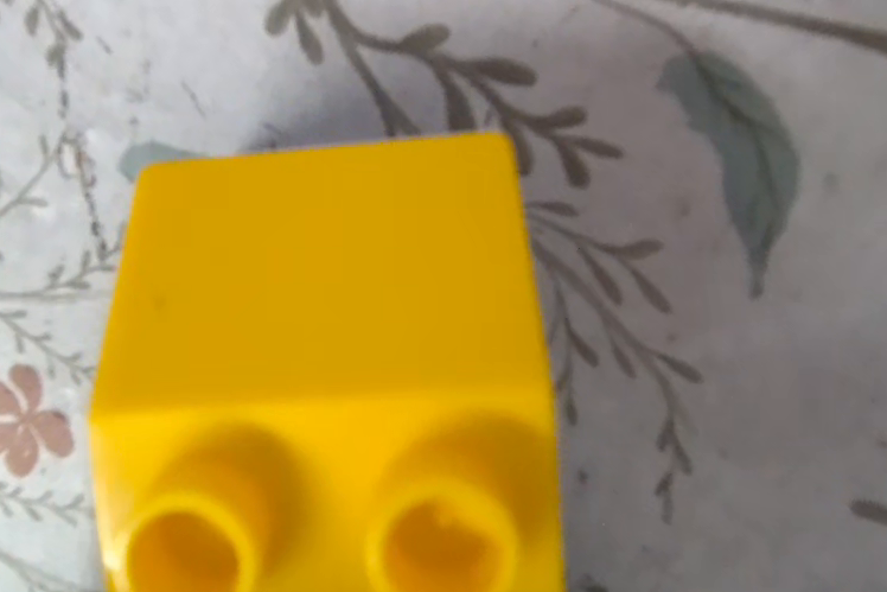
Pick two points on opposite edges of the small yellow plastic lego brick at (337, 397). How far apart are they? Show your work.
Real span ≈ 3.8 cm
Edges: (89, 416), (550, 382)
Span in the image = sqrt((550 - 89)^2 + (416 - 382)^2) = 462 px
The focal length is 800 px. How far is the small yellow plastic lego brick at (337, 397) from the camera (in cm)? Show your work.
Depth = focal length * real span / span in the image = 800 * 3.8 / 462 = 6.6 cm
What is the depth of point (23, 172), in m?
0.103
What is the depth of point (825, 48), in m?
0.092
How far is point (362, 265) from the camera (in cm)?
7.4
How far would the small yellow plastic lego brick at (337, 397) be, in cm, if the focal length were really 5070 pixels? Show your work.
Depth = focal length * real span / span in the image = 5070 * 3.8 / 462 = 41.7 cm
